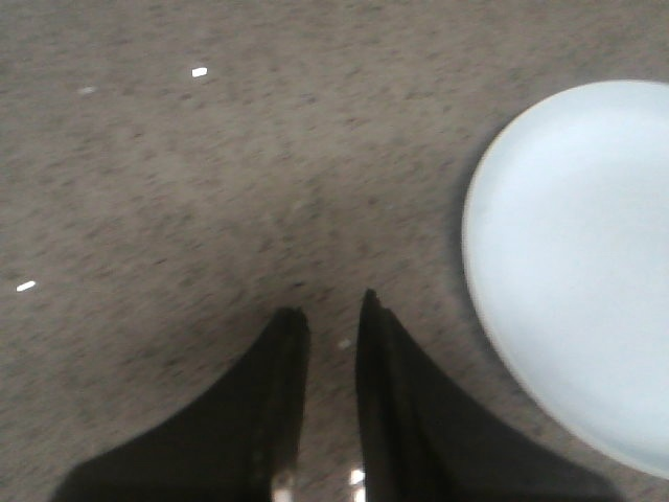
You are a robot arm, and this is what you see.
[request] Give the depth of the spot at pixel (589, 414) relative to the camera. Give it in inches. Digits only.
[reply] 8.3
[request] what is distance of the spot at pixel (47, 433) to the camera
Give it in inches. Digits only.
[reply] 8.5
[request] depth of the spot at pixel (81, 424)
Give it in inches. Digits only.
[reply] 8.6
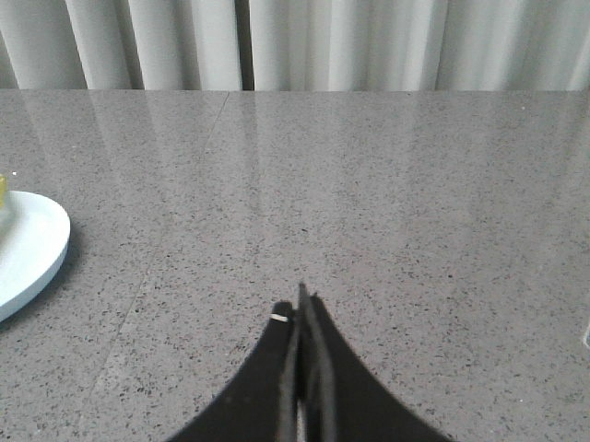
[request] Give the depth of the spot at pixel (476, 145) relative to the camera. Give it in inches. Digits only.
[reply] 21.0
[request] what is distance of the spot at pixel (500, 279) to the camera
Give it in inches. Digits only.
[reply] 13.6
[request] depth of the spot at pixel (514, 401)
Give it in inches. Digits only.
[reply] 10.3
